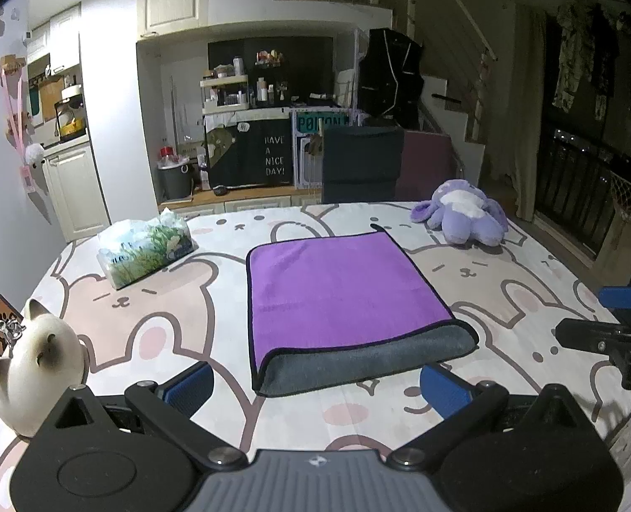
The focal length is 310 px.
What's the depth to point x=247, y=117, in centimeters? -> 200.7 cm.
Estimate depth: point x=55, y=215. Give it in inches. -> 36.9 in.
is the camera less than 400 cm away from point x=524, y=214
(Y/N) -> Y.
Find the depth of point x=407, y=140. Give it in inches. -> 76.6 in.
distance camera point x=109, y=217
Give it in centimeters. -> 204.4 cm.
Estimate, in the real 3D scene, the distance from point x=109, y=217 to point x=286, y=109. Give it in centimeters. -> 154.9 cm.
